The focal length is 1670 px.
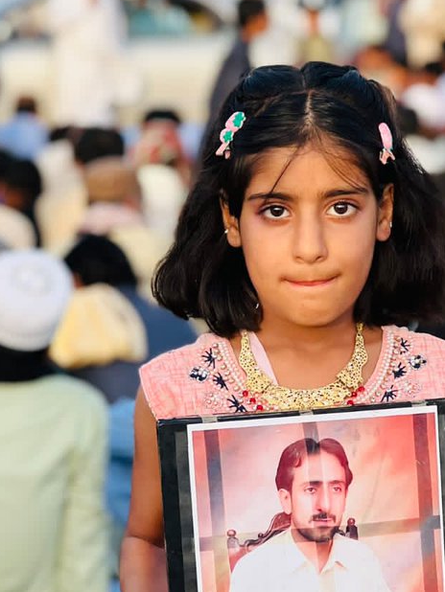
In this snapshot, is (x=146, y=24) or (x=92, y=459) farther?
(x=146, y=24)

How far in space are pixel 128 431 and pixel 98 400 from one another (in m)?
0.14

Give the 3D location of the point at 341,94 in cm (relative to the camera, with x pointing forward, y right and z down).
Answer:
(232, 17, -28)

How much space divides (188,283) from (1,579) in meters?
2.41

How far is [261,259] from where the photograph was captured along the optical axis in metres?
2.24

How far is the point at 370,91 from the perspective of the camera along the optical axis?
7.82ft

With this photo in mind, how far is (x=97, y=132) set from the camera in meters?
9.08

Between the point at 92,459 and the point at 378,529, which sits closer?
the point at 378,529

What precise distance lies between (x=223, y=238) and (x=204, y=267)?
52mm

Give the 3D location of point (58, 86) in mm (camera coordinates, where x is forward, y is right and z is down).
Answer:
(14918, -1439, -1841)

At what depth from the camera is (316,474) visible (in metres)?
2.13

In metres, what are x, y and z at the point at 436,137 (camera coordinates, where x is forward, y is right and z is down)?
(11.24, 1.44, -1.06)

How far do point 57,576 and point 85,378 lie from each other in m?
0.89

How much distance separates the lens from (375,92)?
7.87 feet

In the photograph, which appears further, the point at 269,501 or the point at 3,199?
the point at 3,199

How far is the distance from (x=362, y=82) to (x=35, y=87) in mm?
14260

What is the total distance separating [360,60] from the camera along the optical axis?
14.8 meters

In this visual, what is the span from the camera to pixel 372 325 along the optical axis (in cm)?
246

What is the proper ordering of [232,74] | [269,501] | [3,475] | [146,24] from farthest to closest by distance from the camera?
[146,24]
[232,74]
[3,475]
[269,501]

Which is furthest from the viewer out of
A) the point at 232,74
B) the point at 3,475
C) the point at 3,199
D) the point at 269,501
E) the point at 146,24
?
the point at 146,24

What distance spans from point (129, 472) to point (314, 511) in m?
2.84

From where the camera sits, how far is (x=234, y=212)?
2349mm

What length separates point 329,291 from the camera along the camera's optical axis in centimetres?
222
